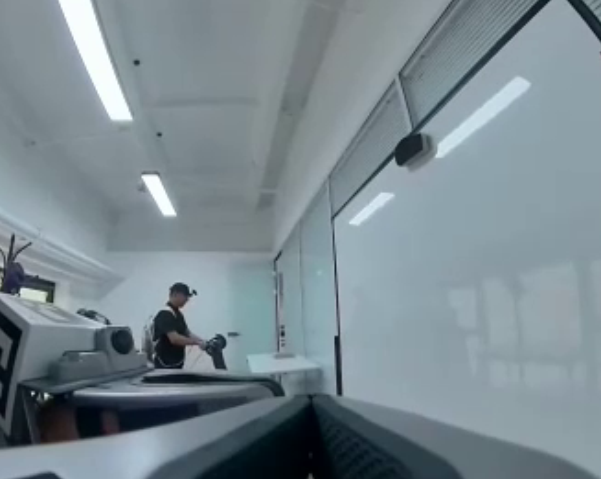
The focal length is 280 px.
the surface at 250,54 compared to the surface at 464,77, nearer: the surface at 464,77
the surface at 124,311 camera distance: 4.4 meters
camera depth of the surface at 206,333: 4.5 meters
